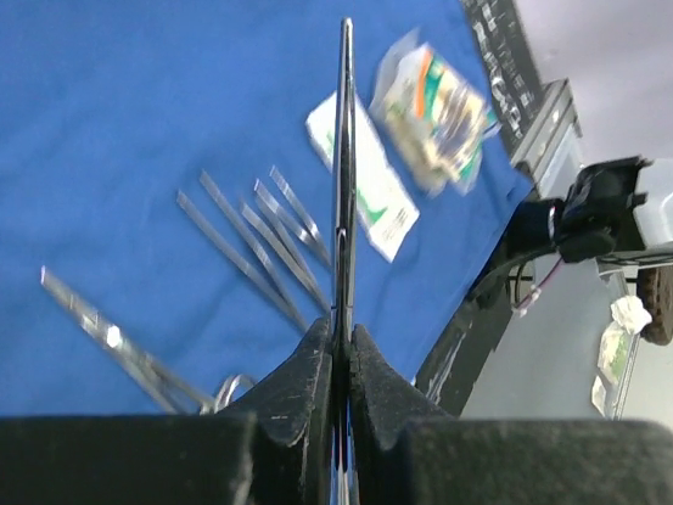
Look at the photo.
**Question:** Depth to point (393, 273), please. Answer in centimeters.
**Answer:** 38.7cm, roughly.

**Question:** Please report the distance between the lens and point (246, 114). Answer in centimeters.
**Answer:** Depth: 29.6cm.

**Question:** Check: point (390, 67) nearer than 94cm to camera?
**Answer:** Yep.

